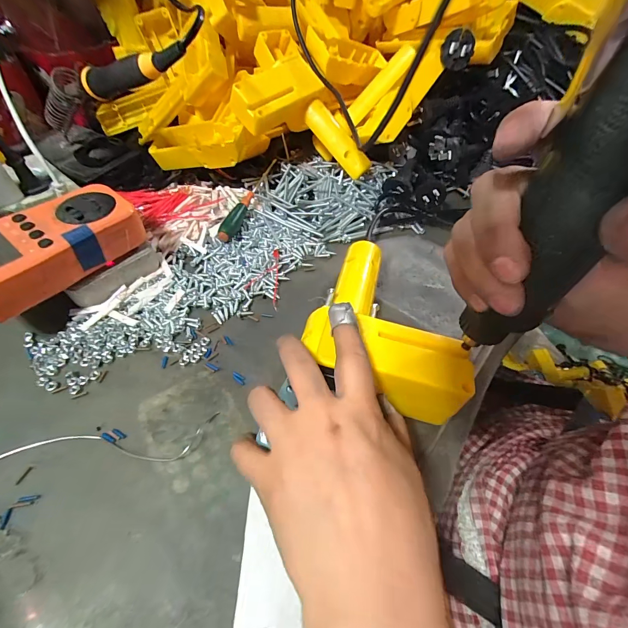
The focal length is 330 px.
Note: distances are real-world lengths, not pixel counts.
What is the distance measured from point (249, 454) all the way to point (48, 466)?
14.1 centimetres

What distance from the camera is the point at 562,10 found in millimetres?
406

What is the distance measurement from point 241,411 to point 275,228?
20.3 cm

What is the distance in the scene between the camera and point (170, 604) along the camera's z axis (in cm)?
17.1

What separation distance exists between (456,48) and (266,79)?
0.670ft

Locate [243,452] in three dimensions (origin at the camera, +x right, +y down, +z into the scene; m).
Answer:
(-0.039, 0.076, 0.179)

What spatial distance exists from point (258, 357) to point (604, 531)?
225 mm

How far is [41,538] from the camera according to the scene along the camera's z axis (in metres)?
0.186

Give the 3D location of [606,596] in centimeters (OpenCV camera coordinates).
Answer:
(12.5, 12.0, 14.0)

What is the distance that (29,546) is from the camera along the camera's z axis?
0.184m

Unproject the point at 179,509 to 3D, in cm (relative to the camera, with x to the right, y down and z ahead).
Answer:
(-8.0, 11.7, 19.6)

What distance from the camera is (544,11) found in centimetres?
41.5

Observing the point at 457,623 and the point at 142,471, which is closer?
the point at 142,471

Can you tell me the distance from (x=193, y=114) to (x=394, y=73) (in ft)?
0.845

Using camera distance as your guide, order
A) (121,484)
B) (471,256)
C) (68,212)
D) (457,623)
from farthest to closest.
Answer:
(68,212)
(457,623)
(121,484)
(471,256)

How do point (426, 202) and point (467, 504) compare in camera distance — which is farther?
point (426, 202)

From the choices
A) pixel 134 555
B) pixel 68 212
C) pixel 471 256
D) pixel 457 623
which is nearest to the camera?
pixel 471 256

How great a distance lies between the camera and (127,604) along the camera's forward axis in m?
0.169

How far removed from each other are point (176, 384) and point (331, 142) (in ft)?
1.056

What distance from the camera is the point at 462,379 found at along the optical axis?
8.02 inches

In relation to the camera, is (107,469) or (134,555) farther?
(107,469)

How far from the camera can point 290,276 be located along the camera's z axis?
0.320 metres

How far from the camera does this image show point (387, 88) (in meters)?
0.395
